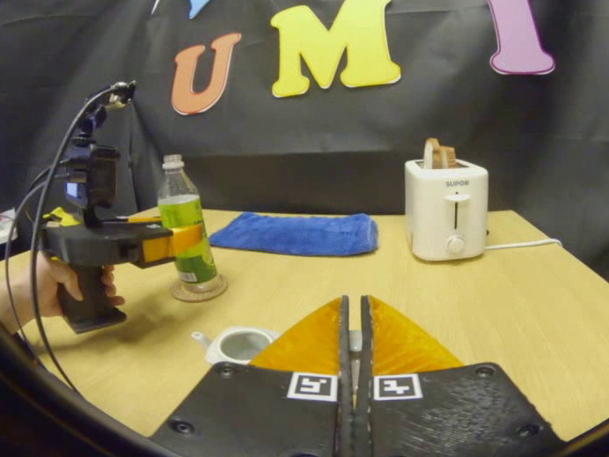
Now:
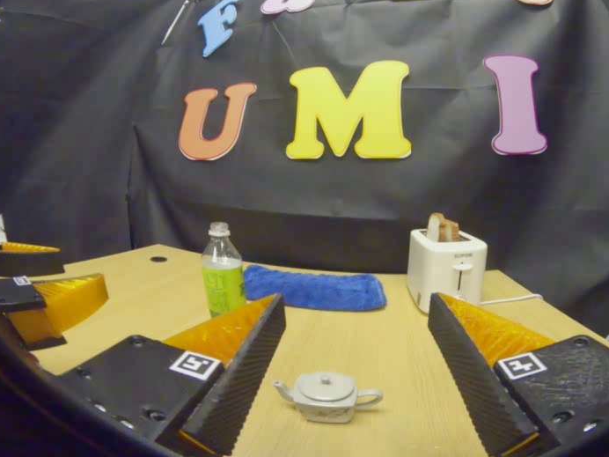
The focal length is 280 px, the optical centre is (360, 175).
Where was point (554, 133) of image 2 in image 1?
[561, 55]
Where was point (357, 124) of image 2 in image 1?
[341, 54]
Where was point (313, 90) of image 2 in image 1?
[294, 27]
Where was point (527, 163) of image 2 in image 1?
[534, 86]
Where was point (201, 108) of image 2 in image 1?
[191, 65]
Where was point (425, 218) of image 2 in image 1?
[421, 147]
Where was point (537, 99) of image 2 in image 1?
[537, 18]
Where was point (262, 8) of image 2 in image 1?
out of view
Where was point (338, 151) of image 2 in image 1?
[324, 83]
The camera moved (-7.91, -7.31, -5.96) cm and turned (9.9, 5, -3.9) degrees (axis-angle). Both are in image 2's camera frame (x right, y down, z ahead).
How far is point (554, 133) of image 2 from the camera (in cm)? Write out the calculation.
Same point in image 1: (561, 55)
Lens distortion: too large to triangulate
Depth ≈ 60.7 cm
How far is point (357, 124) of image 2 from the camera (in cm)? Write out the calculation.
Same point in image 1: (341, 54)
Lens distortion: too large to triangulate
Depth ≈ 76.0 cm
